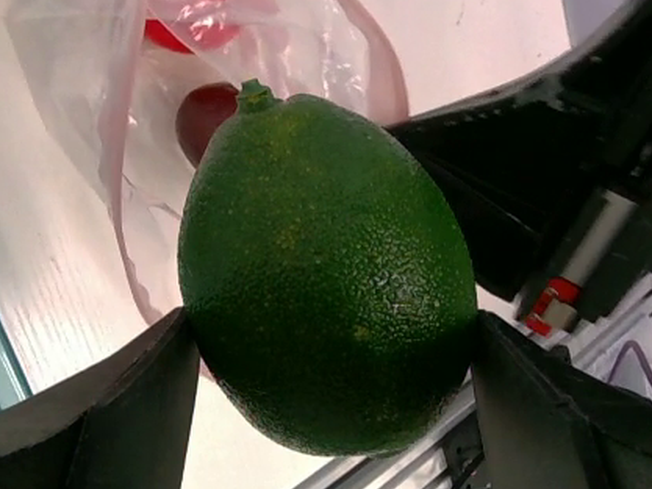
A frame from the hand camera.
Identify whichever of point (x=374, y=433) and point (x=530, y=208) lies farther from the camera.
Point (x=530, y=208) is deeper.
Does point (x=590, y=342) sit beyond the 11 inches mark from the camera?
Yes.
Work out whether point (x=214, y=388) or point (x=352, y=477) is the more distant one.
Point (x=352, y=477) sits farther back.
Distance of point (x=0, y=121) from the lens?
Around 13.2 inches.
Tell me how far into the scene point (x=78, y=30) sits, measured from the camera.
It's 14.1 inches away.
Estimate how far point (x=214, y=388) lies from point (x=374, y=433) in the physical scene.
About 12.1 inches apart.
